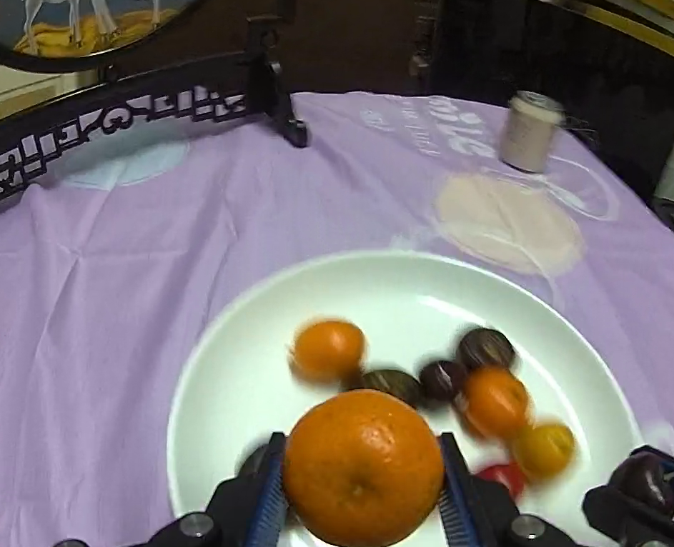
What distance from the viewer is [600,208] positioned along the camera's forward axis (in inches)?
17.37

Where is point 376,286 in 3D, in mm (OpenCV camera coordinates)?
(25, 8, 283)

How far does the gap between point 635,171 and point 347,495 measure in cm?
162.5

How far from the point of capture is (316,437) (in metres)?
0.094

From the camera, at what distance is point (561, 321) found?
25.9 centimetres

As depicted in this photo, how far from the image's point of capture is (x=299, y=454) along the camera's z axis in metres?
0.094

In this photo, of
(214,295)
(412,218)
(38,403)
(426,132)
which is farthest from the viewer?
(426,132)

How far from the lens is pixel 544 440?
0.189 metres

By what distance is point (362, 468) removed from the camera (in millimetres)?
89

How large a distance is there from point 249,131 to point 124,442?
0.385 m

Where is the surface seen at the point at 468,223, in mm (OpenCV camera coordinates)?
(119, -47, 387)

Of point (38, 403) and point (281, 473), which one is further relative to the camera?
point (38, 403)

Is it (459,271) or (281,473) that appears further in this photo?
(459,271)

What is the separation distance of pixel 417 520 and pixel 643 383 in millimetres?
275

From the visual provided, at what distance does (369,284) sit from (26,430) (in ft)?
0.777

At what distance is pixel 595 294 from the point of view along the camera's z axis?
332 millimetres

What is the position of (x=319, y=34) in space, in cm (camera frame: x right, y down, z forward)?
(-5.2, -61.6, 100.9)

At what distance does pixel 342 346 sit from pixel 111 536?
0.516 feet

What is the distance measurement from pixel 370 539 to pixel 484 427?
144mm

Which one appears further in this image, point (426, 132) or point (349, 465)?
point (426, 132)

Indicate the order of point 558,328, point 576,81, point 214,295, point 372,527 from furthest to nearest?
point 576,81, point 214,295, point 558,328, point 372,527

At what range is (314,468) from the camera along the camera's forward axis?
9.1 centimetres

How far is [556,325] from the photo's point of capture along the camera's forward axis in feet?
0.853
